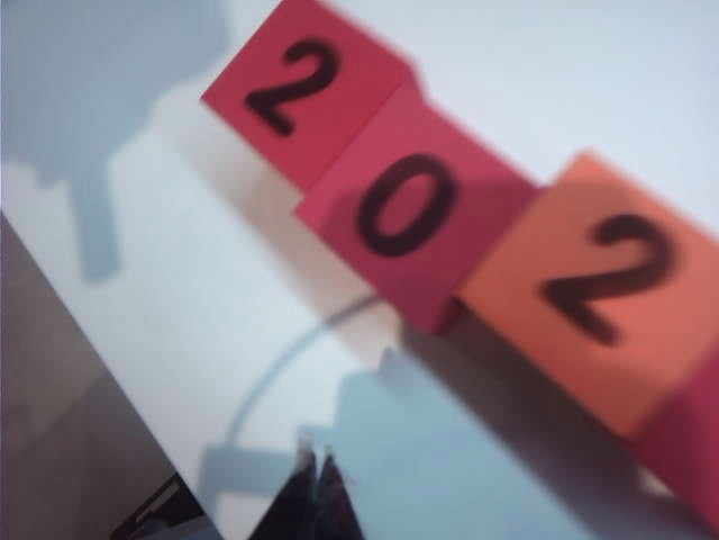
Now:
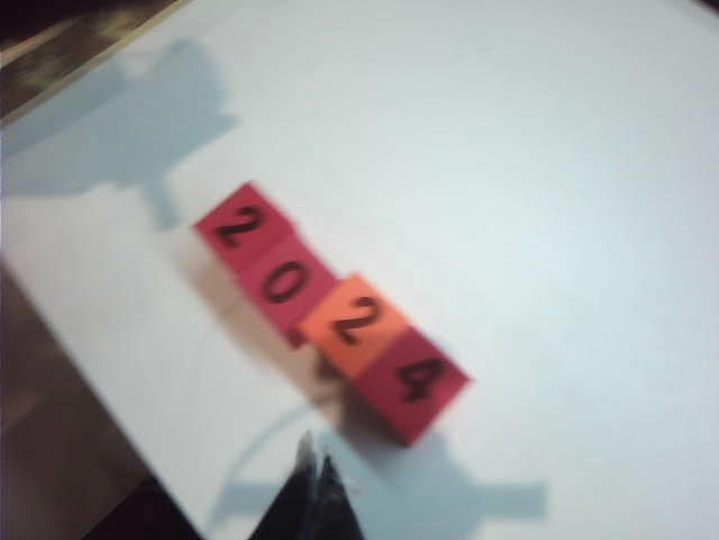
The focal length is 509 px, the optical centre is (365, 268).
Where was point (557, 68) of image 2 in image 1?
out of view
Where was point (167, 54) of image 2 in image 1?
out of view
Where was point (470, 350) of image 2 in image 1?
out of view
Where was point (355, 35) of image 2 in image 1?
out of view
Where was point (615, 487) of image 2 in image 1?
out of view
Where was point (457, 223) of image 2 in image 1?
out of view
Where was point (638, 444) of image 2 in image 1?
out of view
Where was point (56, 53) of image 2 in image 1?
out of view
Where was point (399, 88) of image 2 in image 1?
out of view
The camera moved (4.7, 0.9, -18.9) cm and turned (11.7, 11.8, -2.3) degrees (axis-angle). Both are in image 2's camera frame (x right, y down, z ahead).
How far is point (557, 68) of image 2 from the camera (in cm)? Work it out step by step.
In image 1: out of view, so can't triangulate
Estimated depth ~ 42.6 cm
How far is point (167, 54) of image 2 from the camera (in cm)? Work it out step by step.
In image 1: out of view, so can't triangulate
Estimated depth ~ 45.9 cm
